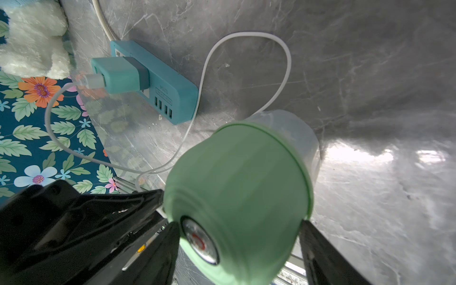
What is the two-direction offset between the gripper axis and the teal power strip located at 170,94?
The in-plane displacement from the gripper axis to the teal power strip located at 170,94 amounts to 7.9 cm left and 4.8 cm up.
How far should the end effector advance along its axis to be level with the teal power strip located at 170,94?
The teal power strip located at 170,94 is 12.7 cm ahead.
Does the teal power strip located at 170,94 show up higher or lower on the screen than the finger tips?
The teal power strip located at 170,94 is higher in the photo.
